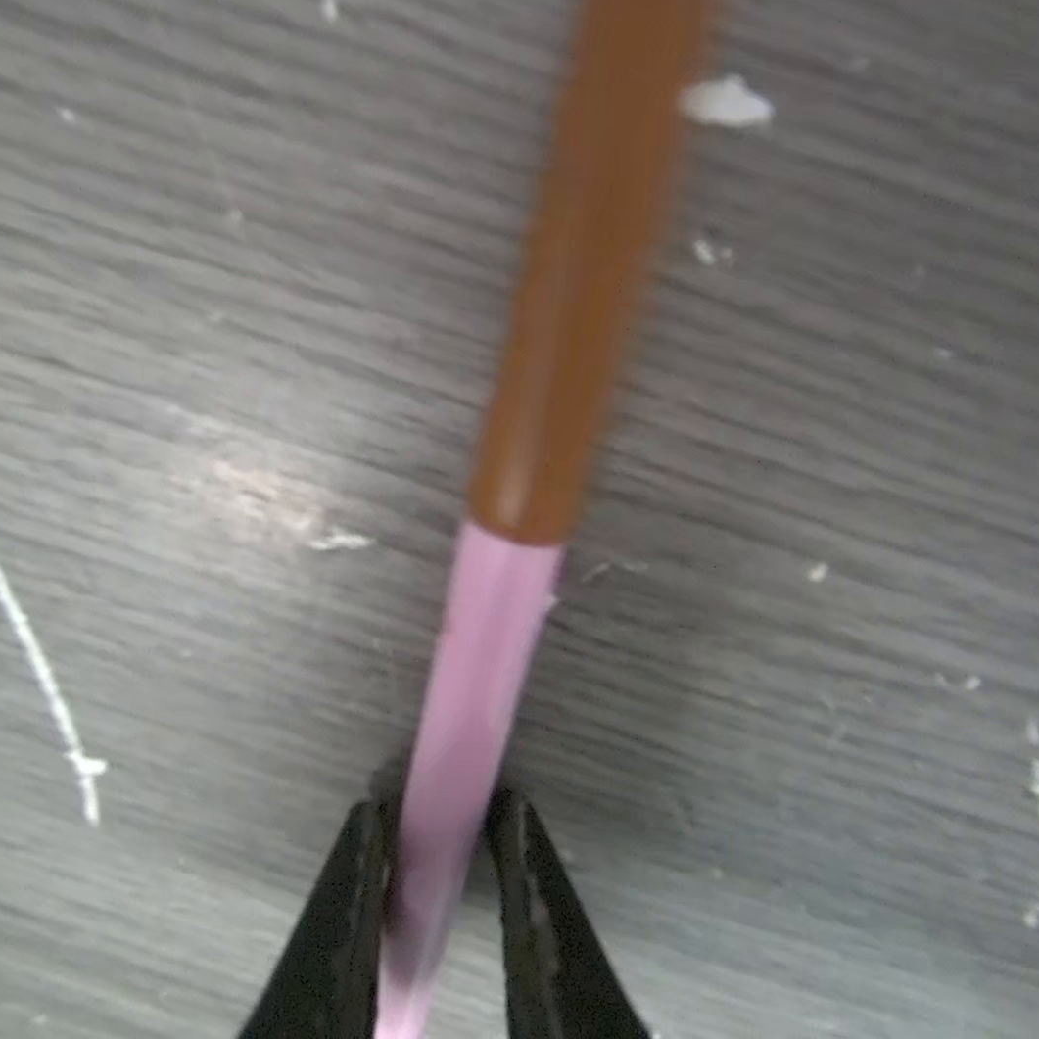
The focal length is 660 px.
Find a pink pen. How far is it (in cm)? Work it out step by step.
Position in the image: (459, 742)
Endpoints: (476, 467), (583, 492)
Span in the image = sqrt((583 - 476)^2 + (492 - 467)^2) = 110 px
Real span: about 1.3 cm
Depth = focal length * real span / span in the image = 660 * 1.3 / 110 = 7.8 cm
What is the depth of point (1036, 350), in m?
0.074
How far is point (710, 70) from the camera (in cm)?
7.0
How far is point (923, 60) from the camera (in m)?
0.068
